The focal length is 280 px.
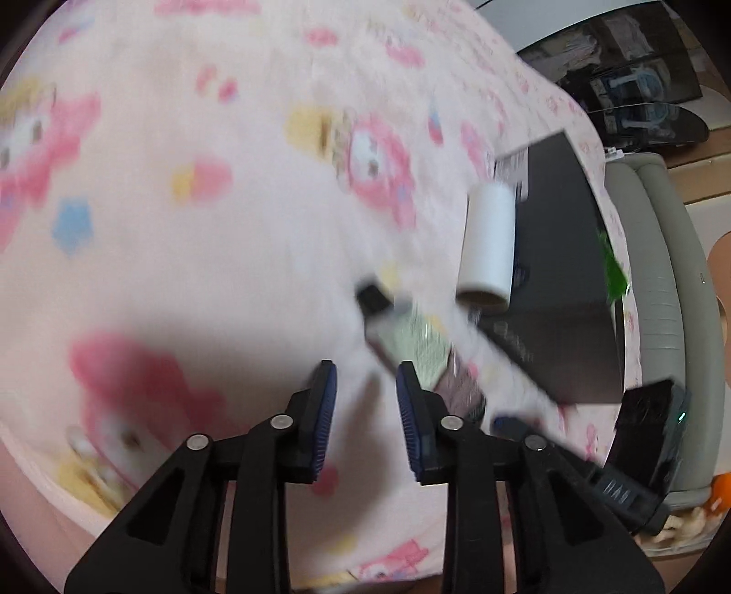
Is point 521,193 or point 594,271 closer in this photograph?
point 594,271

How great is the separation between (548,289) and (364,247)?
0.450 ft

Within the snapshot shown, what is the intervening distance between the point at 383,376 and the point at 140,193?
0.14m

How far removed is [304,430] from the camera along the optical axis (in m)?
0.08

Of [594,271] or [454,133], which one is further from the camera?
[454,133]

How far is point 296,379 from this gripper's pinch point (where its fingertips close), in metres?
0.03

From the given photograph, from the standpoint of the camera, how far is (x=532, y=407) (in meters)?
0.26

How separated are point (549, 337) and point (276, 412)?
0.20 metres

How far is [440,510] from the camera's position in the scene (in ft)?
0.51

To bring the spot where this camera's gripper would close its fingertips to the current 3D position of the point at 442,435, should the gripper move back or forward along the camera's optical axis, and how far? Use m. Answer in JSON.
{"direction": "back", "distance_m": 0.056}

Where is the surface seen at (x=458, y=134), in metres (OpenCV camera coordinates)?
(0.095, -0.162, 0.233)

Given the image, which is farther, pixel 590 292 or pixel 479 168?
pixel 479 168

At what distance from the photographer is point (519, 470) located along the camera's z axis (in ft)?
0.20

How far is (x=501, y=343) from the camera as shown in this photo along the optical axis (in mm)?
225

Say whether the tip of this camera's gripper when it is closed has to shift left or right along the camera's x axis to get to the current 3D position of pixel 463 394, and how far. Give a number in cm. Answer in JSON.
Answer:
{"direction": "right", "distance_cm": 6.5}

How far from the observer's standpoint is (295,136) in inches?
5.08

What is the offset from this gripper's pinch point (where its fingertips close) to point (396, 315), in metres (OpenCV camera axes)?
(0.017, -0.026, 0.014)

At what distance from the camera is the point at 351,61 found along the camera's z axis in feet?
0.54

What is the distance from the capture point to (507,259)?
189 millimetres

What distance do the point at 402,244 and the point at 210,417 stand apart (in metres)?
0.14

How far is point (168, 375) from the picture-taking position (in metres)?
0.08

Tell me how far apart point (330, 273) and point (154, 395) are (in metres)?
0.10

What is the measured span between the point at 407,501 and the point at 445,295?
0.458ft

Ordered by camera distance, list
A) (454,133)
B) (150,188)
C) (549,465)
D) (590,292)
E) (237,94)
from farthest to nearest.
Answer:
(454,133)
(590,292)
(237,94)
(150,188)
(549,465)

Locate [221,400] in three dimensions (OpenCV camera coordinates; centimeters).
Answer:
(-5.5, 4.0, 9.3)

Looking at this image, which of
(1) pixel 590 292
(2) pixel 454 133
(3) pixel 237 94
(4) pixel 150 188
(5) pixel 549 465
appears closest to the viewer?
(5) pixel 549 465

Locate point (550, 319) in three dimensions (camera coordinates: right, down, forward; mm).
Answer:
(133, 16, 167)
